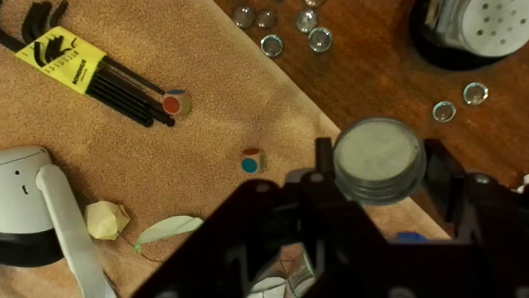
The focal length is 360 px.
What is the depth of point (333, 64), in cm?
32.2
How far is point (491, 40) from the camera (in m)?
0.199
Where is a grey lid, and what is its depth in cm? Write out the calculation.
Pixel: (375, 149)
Opposite edges: (379, 117), (379, 205)
Size in the image = 205 - 117 = 88 px
Real size ~ 4.5 cm
Depth = focal length * real size / size in the image = 360 * 4.5 / 88 = 18.4 cm
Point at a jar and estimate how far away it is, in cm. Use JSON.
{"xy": [501, 18], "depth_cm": 19.4}
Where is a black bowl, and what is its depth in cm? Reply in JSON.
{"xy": [419, 37], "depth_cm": 27.3}
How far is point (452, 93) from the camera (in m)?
0.319
